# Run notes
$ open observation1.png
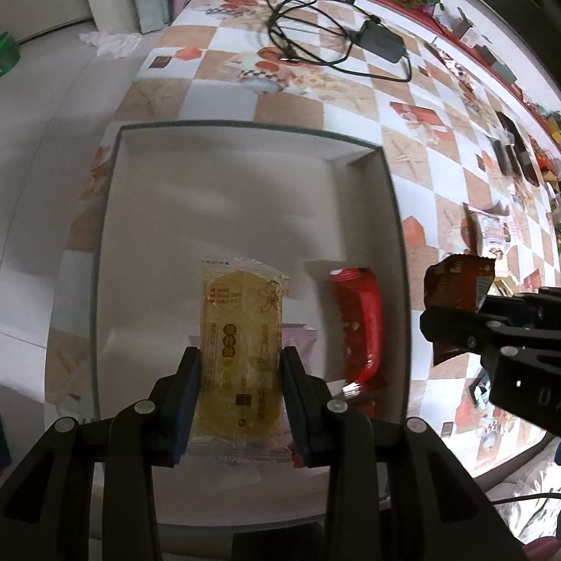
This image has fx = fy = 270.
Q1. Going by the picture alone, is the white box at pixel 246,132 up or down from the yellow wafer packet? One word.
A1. up

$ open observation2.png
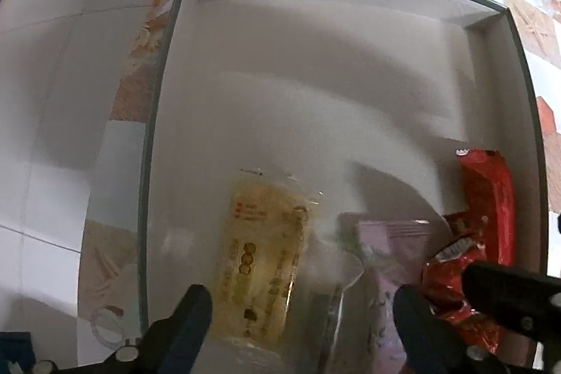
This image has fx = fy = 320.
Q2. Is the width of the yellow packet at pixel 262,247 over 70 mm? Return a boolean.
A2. false

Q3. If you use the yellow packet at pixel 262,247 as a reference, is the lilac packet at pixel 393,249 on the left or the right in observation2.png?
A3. right

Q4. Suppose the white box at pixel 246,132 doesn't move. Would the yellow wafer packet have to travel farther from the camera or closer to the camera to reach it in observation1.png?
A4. farther

